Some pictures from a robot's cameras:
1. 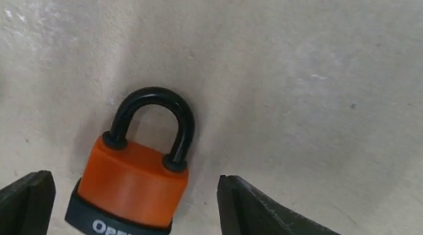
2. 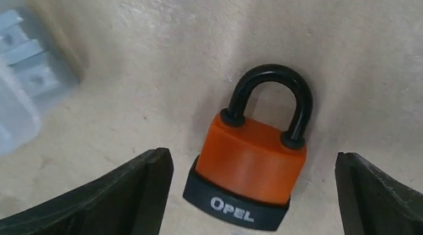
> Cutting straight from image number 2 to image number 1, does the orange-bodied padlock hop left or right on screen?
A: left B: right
A
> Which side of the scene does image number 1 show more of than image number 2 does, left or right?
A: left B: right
B
